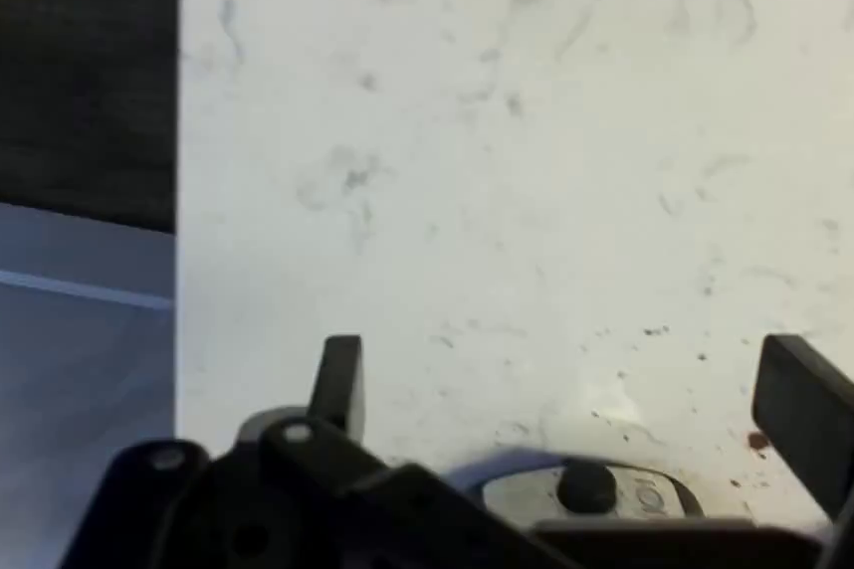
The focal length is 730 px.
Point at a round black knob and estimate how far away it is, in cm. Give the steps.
Position in the image: (585, 487)
Edges: (557, 487), (616, 487)
Size in pixels = 616 - 557 = 59 px
Actual size ≈ 2.8 cm
Depth = focal length × actual size / size in pixels = 730 × 2.8 / 59 = 34.6 cm
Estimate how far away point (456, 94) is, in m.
0.299
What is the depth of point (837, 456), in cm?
12.9
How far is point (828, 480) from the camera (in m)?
0.132
